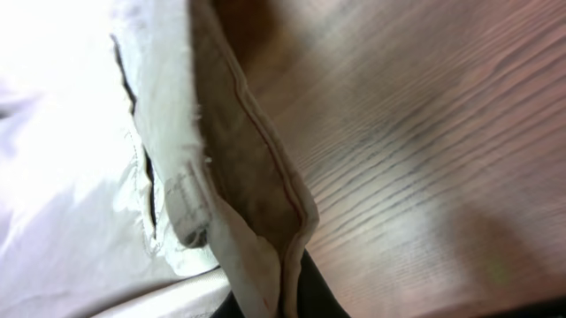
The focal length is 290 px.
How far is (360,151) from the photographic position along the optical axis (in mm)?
222

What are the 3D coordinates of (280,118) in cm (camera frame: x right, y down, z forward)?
(0.0, -3.1, 22.7)

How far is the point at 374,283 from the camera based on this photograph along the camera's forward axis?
0.865 feet

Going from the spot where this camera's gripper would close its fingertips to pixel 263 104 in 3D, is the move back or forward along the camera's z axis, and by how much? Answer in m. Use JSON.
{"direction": "forward", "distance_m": 0.131}

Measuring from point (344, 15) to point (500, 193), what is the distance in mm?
172

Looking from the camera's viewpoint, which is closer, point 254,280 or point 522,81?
point 254,280

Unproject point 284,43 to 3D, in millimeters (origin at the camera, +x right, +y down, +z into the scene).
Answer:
(3, -82, 206)

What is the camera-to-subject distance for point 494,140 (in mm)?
199

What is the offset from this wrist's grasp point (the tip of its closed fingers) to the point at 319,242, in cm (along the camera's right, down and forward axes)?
(3.6, 4.2, 16.5)

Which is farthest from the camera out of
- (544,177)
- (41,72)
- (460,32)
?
(41,72)

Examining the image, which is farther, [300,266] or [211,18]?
[211,18]

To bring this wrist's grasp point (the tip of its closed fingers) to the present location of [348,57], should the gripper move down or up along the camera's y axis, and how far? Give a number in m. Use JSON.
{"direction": "up", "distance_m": 0.105}

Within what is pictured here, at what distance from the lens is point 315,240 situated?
0.260 m

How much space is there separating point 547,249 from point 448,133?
123mm

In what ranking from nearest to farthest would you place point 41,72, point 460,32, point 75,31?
point 460,32 < point 75,31 < point 41,72

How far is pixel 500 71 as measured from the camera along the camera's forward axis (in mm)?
184

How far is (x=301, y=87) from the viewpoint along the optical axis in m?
0.214

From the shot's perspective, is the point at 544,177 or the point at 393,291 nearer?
the point at 544,177

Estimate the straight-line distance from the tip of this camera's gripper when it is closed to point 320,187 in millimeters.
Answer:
150

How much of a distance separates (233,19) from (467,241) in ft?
0.824

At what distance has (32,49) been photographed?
255 mm

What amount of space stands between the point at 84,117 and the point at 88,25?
0.091 metres

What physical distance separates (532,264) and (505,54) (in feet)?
0.550

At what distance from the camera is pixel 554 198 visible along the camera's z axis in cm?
20.5

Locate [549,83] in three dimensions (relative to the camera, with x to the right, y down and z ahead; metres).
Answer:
(0.171, -0.047, 0.181)

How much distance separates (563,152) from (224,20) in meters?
0.253

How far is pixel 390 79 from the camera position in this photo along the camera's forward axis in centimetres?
20.0
